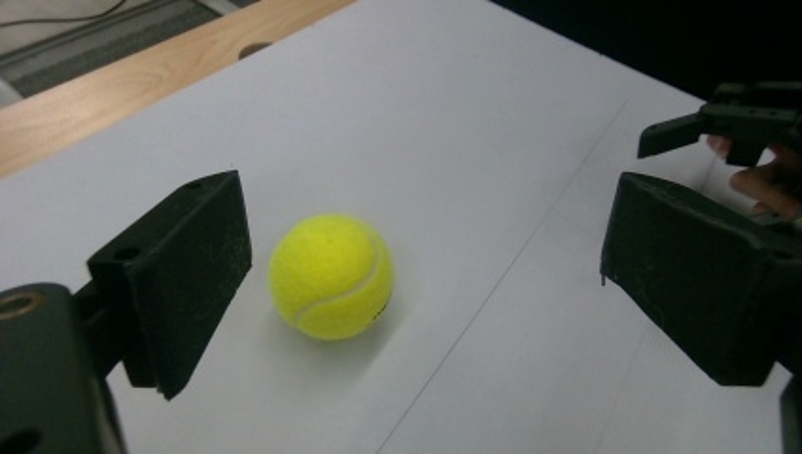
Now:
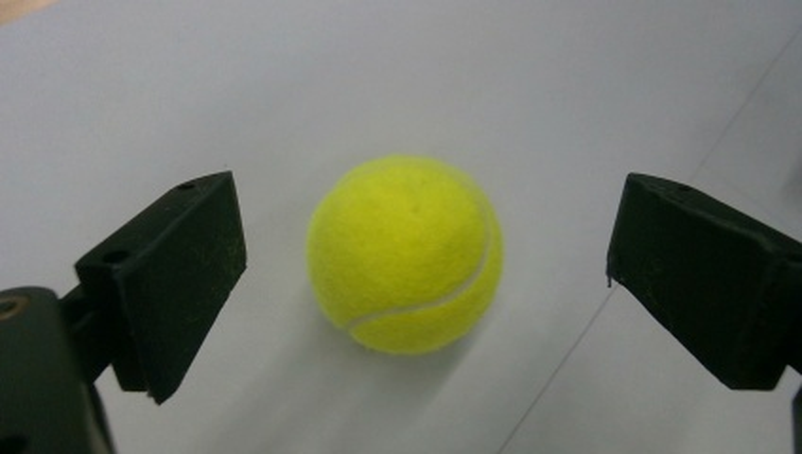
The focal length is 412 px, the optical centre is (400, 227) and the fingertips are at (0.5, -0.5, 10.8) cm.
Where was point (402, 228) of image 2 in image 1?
[322, 251]
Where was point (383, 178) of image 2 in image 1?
[311, 226]
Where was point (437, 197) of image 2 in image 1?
[343, 233]
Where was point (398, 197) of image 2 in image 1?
[319, 235]
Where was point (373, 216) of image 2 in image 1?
[305, 246]
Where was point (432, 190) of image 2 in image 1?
[339, 229]
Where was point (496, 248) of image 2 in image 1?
[384, 264]
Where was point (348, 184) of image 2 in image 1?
[292, 233]
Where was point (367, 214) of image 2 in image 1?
[302, 246]
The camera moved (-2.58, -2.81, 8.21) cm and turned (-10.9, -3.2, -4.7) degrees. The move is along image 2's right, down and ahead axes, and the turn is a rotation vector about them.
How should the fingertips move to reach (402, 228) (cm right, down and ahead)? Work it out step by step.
In image 1: (322, 251)
Lens distortion: small
Without the rotation = (322, 251) rotated by (10.9, 3.2, 4.7) degrees = (347, 167)
Parallax in y = 167 − 228 = -61 px
Pixels from centre = 167 − 227 = -60 px
Depth = (focal length × move down − pixels from centre × move ahead) / parallax = (412 × (-2.81) − (-60) × 8.21) / (-61) = (-1157.72 − (-492.6)) / (-61) = -665.12 / (-61) = 10.9 cm
Right of the camera = (x − centre x) × depth / focal length = (402 − 400) × 10.9 / 412 = 0.1 cm
Down from the camera = (y − centre y) × depth / focal length = (228 − 227) × 10.9 / 412 = 0.0 cm
From the fingertips = (right, down, depth) − fingertips = (0.1, 0.0, 10.9) − (0.5, -0.5, 10.8) = (-0.4, 0.5, 0.1) cm
Would closing now pinch that exact spot? yes
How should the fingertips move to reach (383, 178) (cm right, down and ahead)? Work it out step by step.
In image 1: (311, 226)
Lens distortion: small
Without the rotation = (311, 226) rotated by (10.9, 3.2, 4.7) degrees = (337, 141)
Parallax in x = 337 − 383 = -46 px
Pixels from centre = 337 − 400 = -63 px
Depth = (focal length × move right − pixels from centre × move ahead) / parallax = (412 × (-2.58) − (-63) × 8.21) / (-46) = (-1062.96 − (-517.23)) / (-46) = -545.73 / (-46) = 11.9 cm
Right of the camera = (x − centre x) × depth / focal length = (383 − 400) × 11.9 / 412 = -0.5 cm
Down from the camera = (y − centre y) × depth / focal length = (178 − 227) × 11.9 / 412 = -1.4 cm
From the fingertips = (right, down, depth) − fingertips = (-0.5, -1.4, 11.9) − (0.5, -0.5, 10.8) = (-1.0, -0.9, 1.1) cm
Would closing now pinch that exact spot? maybe
